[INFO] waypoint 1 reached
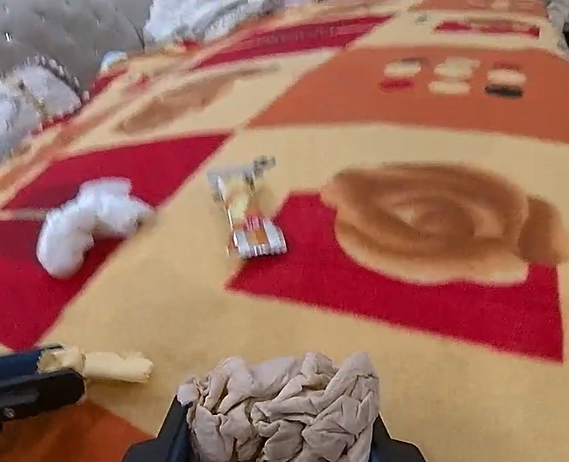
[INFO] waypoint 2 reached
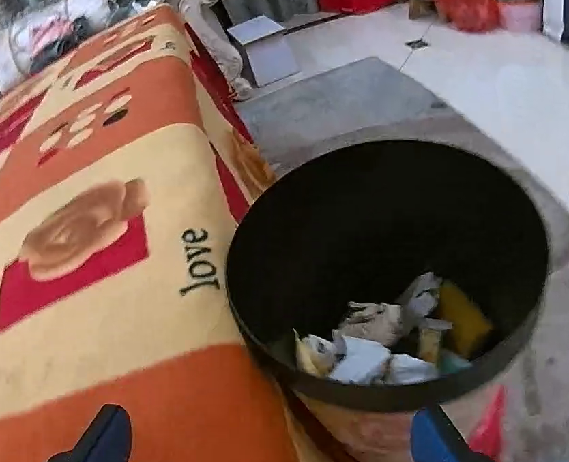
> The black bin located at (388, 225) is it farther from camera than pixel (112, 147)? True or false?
false
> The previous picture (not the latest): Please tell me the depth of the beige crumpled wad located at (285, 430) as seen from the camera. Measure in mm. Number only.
88
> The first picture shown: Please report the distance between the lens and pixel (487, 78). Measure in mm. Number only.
362
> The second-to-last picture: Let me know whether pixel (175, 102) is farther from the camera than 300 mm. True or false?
true
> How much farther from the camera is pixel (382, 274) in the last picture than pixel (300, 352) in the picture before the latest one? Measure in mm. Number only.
206
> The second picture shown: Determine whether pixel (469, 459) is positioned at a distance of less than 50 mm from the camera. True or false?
false
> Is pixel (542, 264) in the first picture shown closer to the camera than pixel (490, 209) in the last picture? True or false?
true
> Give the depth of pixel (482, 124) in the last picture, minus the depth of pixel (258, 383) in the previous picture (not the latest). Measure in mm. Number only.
972
